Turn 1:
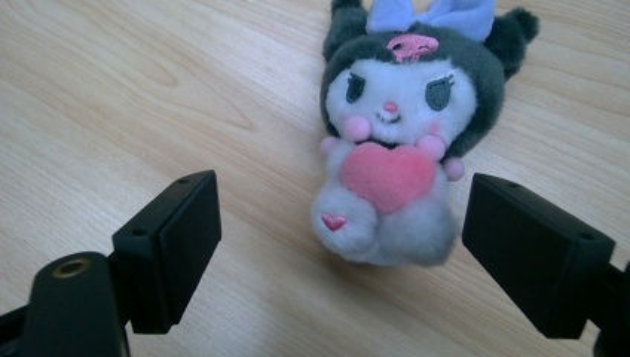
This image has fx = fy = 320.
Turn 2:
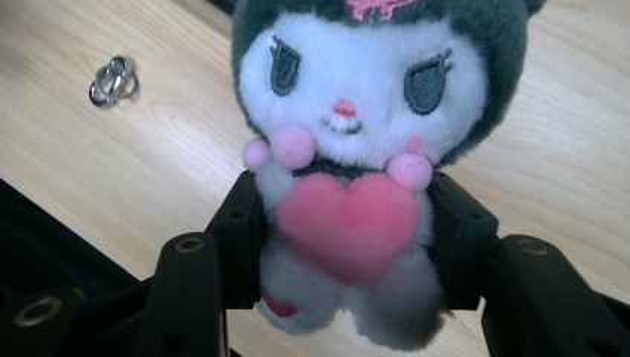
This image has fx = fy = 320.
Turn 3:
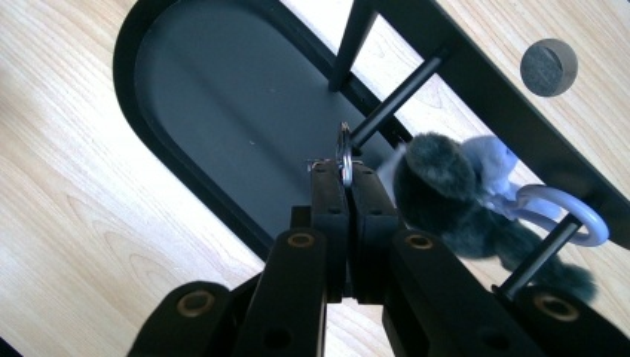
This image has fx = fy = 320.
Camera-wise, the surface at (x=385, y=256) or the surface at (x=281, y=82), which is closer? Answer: the surface at (x=385, y=256)
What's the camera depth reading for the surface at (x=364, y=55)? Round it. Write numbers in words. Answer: twenty-eight centimetres
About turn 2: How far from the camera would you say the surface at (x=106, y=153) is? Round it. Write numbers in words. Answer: twenty-eight centimetres
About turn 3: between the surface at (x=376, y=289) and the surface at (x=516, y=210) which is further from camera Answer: the surface at (x=516, y=210)
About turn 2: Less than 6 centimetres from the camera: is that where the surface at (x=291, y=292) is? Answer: no
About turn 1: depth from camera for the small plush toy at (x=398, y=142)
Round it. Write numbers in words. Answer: twelve centimetres
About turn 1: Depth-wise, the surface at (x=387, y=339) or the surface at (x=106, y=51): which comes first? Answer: the surface at (x=387, y=339)
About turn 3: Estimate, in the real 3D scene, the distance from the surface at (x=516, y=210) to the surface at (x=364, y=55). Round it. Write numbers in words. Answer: twenty centimetres
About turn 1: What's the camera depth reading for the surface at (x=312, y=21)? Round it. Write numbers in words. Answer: eighteen centimetres
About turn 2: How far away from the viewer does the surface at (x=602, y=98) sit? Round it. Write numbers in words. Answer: twenty-two centimetres
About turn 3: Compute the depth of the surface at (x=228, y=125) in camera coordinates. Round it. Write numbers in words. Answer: twenty-eight centimetres
